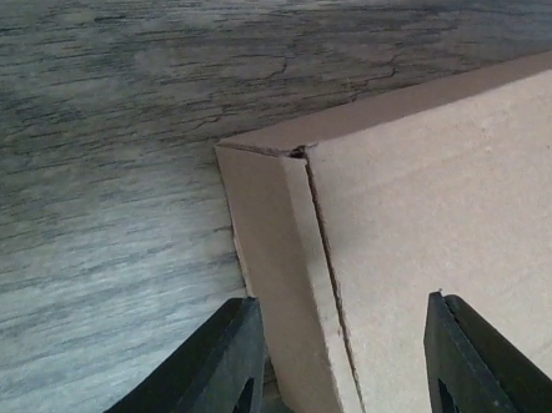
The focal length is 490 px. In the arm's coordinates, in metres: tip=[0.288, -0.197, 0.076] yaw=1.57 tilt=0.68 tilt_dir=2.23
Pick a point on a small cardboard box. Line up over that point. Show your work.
Small cardboard box: at (518, 187)
Spot straight below the gripper: (284, 288)
Gap right in the picture ≈ 0.074 m
Gap up in the picture ≈ 0.020 m
Picture right, in the arm's axes = (cos(yaw), sin(yaw)) = (cos(1.57), sin(1.57)) = (0.001, 1.000)
Picture up, in the arm's axes = (-sin(yaw), cos(yaw)) = (-1.000, 0.001)
Move = gap right × picture right + gap up × picture up = 0.074 × (0.001, 1.000) + 0.020 × (-1.000, 0.001) = (-0.020, 0.074) m
New position = tip + move = (0.288, -0.197) + (-0.020, 0.074) = (0.268, -0.123) m
Length of the move = √((-0.020)² + 0.074²) = 0.077 m
Lined up before the move (within 0.02 m)? 0.077 ≥ 0.02, so no
